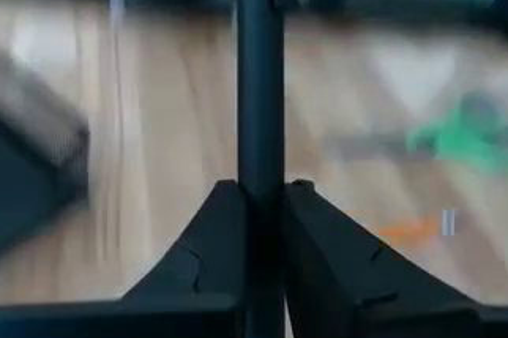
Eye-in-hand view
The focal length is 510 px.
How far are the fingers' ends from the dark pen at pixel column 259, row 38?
Approx. 0.037 metres
